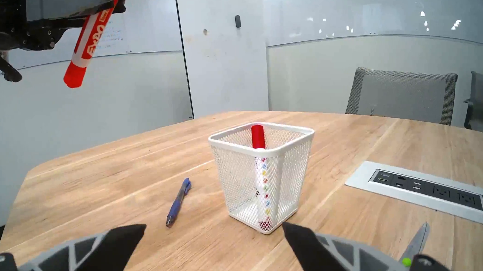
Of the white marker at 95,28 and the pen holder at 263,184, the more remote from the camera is the pen holder.
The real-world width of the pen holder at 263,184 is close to 10.8 cm.
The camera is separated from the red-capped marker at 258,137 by 29.6 cm.
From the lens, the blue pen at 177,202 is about 33.8 cm away.
